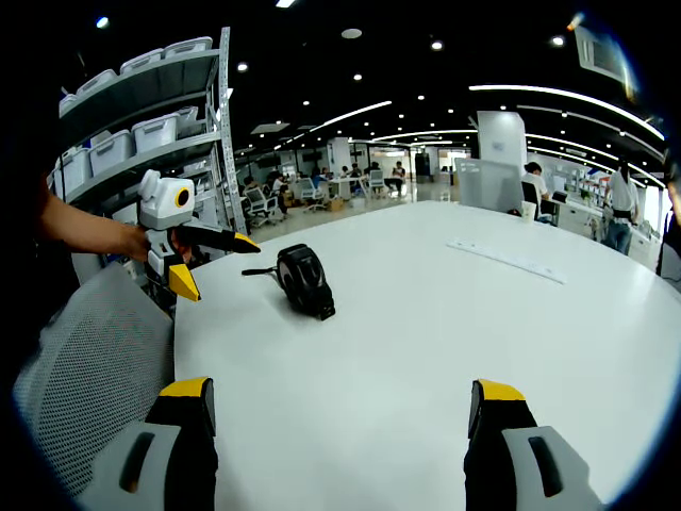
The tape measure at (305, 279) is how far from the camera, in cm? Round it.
28cm
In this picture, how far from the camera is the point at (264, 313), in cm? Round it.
32cm
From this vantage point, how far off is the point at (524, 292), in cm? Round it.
28cm
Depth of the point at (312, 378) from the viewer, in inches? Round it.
8in
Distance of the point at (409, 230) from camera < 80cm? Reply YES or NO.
YES
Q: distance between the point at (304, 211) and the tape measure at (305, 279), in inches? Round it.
191in
